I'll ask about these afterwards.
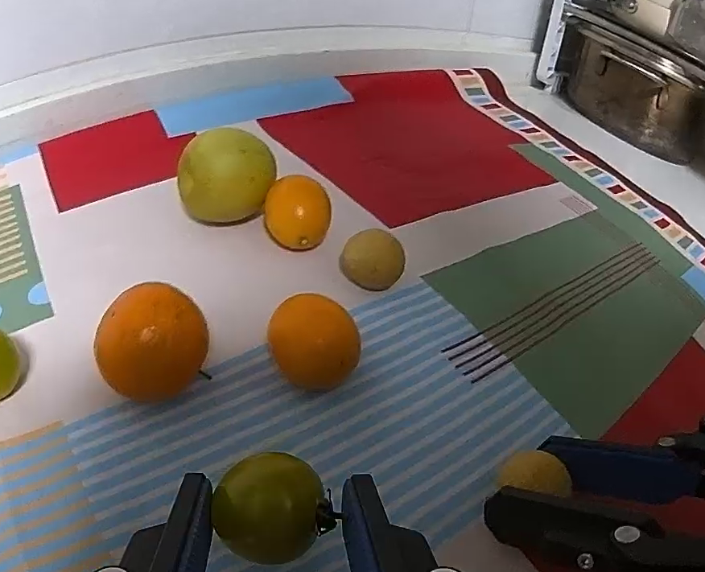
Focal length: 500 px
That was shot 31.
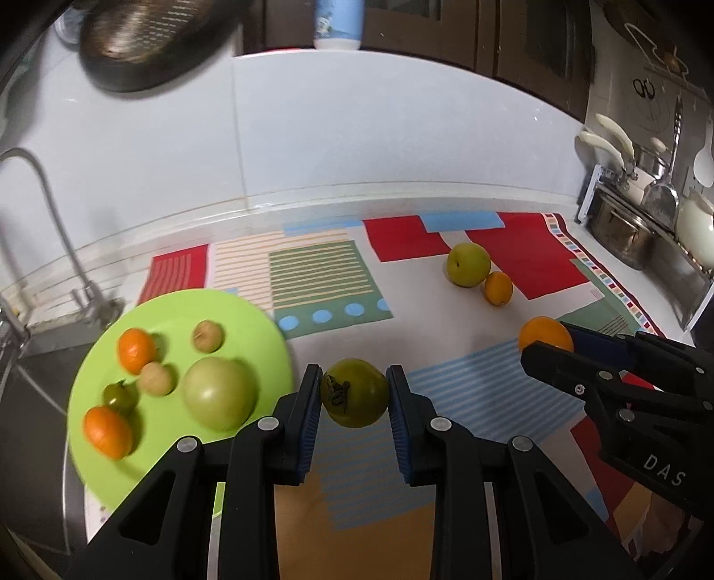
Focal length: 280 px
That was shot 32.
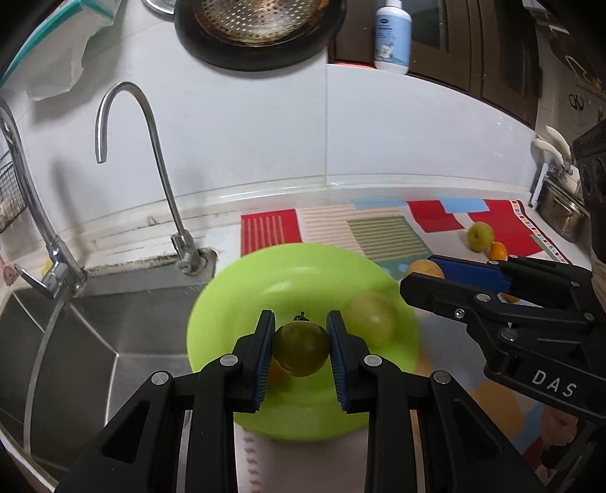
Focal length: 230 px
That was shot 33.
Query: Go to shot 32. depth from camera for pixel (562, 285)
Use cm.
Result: 31 cm
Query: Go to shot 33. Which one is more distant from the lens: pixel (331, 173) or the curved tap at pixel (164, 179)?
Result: Pixel (331, 173)
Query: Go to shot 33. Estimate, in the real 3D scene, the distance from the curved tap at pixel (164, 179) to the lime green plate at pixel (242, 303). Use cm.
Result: 17 cm
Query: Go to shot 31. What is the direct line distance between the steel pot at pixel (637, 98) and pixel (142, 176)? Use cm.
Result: 52 cm
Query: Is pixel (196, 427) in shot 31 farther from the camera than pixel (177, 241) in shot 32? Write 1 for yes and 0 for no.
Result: 0
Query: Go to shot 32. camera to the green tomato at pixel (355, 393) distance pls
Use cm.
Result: 10 cm
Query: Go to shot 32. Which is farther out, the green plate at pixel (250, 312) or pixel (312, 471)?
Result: The green plate at pixel (250, 312)
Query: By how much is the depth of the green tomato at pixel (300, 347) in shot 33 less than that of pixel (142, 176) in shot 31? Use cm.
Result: 18 cm
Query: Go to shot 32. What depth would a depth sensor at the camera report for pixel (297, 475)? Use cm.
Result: 6 cm
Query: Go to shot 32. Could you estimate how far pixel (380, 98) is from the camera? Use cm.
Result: 27 cm
